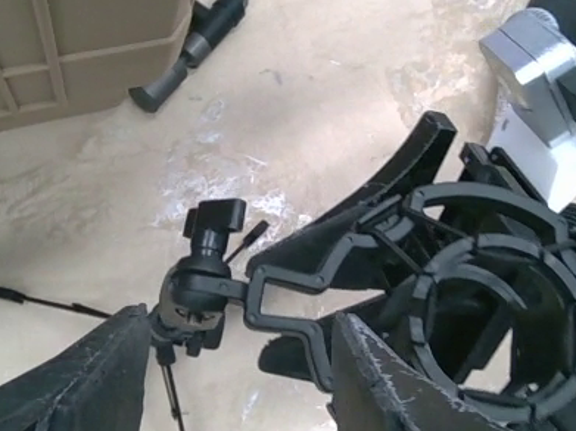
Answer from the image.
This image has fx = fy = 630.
The distance from the camera to point (494, 327) comes out to 25 centimeters.
Point (457, 343) has a depth from the camera of 26 centimeters.
Point (433, 347) lies at roughly 27 centimeters from the camera.
From the viewpoint of this photo, point (12, 103) is 26 centimeters away.
When point (553, 180) and point (248, 246) are compared by camera distance, the farther is point (248, 246).
